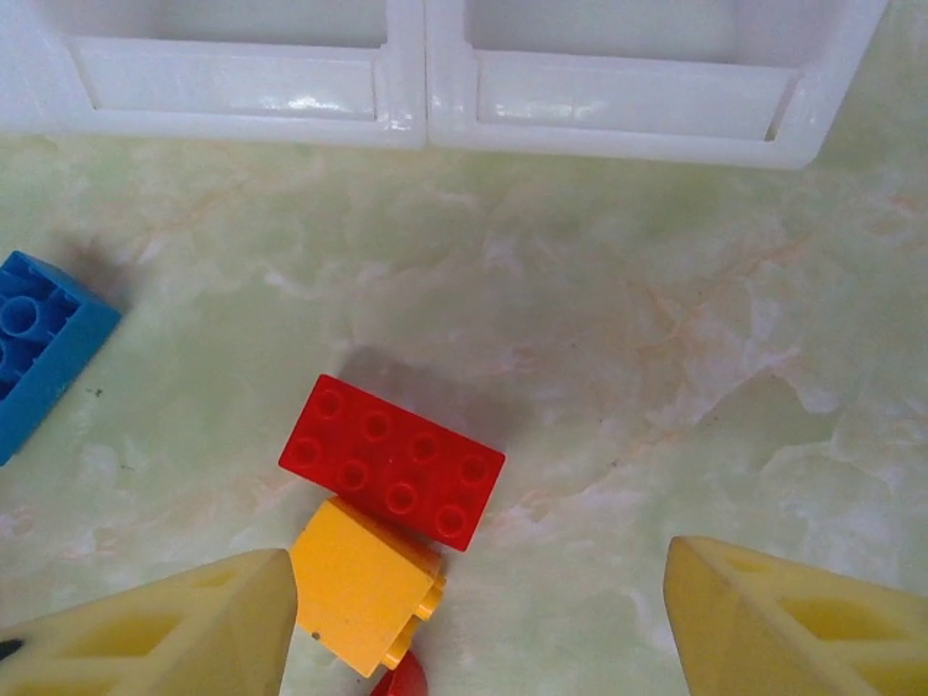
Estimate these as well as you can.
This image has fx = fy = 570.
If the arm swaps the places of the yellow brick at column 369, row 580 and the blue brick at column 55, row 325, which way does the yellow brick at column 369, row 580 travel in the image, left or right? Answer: left
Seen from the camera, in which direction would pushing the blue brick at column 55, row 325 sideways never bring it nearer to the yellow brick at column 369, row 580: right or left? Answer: left
